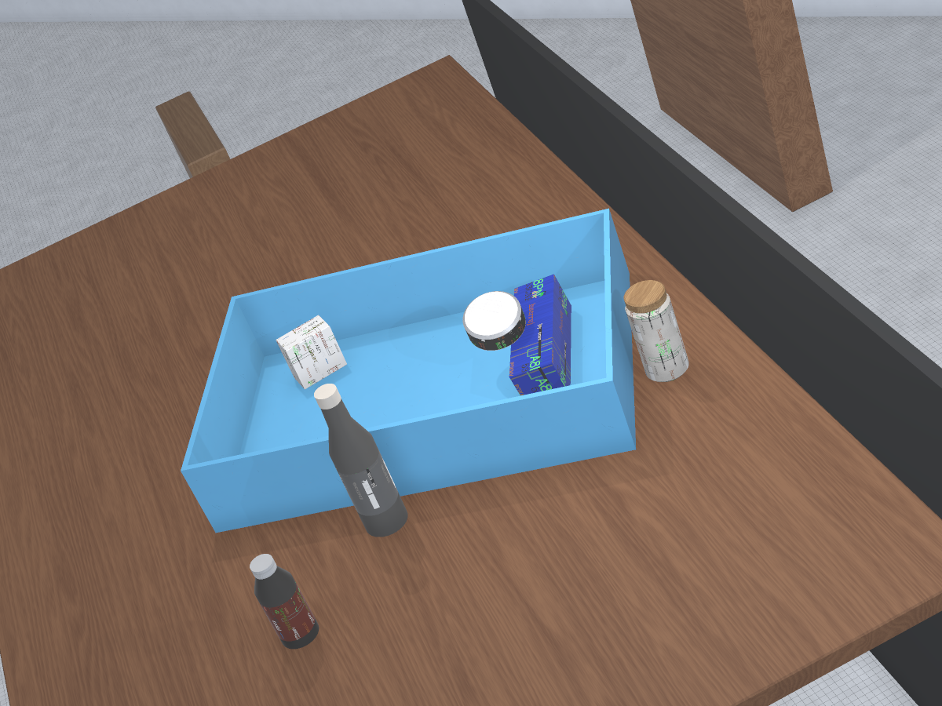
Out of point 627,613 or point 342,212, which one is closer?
point 627,613

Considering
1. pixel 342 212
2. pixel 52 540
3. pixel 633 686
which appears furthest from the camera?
pixel 342 212

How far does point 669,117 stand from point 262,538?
7.478 feet

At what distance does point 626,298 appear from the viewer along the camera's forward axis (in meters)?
2.139

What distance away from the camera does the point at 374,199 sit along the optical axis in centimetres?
284.0

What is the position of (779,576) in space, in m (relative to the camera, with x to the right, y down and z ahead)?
(0.356, 0.258, 1.861)

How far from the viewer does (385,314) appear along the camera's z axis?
2488mm

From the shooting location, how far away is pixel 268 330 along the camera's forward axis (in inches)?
99.18

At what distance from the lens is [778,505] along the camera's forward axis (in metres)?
1.950

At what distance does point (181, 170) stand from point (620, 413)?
2.986 meters

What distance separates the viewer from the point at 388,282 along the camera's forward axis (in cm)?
244.9

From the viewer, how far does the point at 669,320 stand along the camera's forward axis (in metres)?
2.142

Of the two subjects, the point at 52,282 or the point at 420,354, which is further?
the point at 52,282

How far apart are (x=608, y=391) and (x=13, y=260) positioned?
3.043m

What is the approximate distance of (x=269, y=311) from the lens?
2.495 meters

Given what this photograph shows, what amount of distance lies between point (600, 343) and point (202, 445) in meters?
0.579

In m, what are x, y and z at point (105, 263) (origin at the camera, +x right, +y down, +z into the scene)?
(-0.671, -0.165, 2.966)

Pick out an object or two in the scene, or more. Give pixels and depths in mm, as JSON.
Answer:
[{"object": "box", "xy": [542, 338], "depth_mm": 2241}, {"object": "jar", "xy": [655, 331], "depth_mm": 2139}]
